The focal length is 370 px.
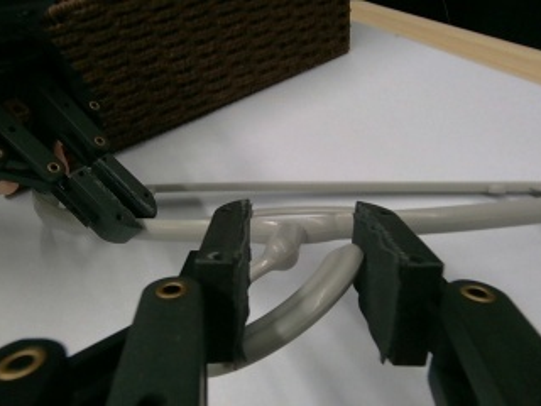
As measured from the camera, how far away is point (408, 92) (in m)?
0.34

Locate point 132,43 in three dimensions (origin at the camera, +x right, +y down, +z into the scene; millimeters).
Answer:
(-113, -131, 297)

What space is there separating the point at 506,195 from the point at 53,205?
313 millimetres

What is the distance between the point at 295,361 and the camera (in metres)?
0.18

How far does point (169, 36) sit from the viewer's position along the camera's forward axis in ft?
1.01

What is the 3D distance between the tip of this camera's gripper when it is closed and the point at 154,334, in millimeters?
59

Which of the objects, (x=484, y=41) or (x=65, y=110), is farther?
(x=484, y=41)

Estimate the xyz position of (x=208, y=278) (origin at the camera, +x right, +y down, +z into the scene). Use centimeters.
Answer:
(-1.3, 1.6, 7.9)

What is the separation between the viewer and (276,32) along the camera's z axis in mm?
354

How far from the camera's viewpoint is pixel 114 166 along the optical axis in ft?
0.66

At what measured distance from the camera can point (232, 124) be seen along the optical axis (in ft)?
1.14

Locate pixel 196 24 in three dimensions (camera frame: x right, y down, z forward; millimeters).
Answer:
(-63, -153, 313)

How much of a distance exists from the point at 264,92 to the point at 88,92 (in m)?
0.20

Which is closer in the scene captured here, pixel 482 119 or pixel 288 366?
pixel 288 366

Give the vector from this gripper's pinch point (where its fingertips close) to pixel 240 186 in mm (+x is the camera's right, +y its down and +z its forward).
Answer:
(-29, -19, 165)

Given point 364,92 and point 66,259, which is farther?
point 364,92

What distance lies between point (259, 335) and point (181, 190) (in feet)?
0.70

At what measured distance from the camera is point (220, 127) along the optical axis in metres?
0.35

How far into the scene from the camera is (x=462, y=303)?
0.07m

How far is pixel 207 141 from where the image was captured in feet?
1.10

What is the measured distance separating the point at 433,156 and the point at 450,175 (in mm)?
23

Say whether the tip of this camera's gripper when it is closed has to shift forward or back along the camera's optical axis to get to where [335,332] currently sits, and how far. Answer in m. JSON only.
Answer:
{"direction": "forward", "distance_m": 0.078}

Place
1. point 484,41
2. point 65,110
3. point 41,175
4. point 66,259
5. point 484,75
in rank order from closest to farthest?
point 41,175, point 65,110, point 66,259, point 484,75, point 484,41

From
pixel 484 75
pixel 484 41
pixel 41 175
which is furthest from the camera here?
pixel 484 41

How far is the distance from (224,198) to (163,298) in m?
0.21

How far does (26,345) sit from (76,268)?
0.21m

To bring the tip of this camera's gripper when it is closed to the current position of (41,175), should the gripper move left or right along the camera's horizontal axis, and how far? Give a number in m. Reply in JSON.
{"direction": "left", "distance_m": 0.122}
